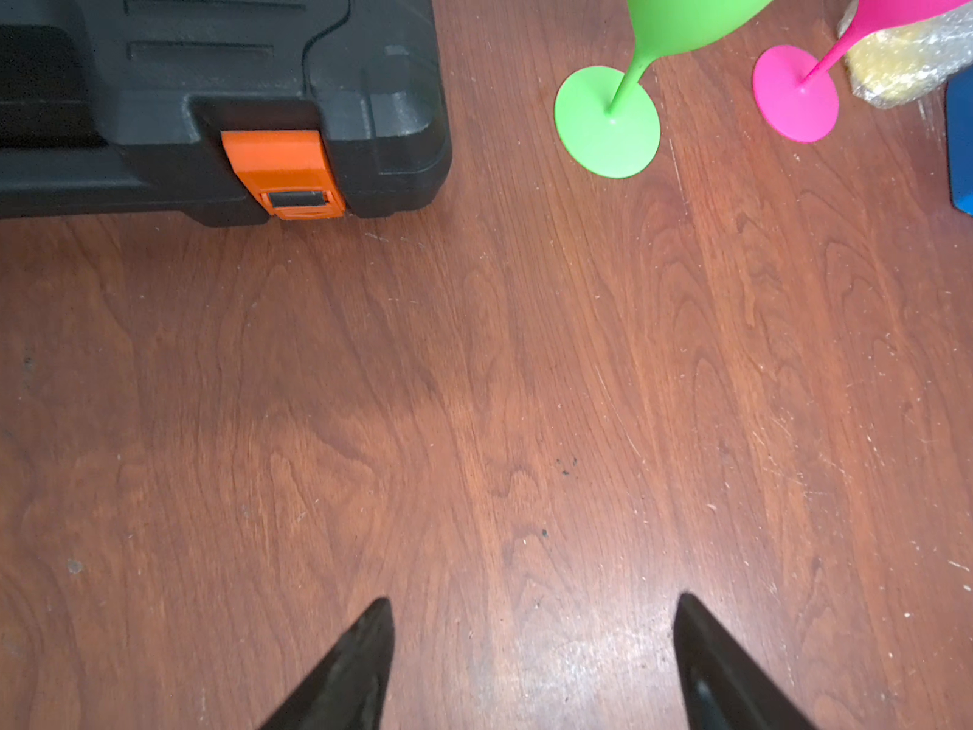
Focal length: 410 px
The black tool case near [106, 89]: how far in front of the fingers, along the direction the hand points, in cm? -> 10.7 cm
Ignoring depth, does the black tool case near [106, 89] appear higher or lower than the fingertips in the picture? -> higher
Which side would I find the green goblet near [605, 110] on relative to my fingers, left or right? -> right
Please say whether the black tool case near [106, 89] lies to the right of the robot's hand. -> no
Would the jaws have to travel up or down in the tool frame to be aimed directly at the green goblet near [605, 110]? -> up
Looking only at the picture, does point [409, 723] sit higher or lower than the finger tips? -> lower
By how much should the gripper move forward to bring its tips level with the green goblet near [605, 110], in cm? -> 25.3 cm
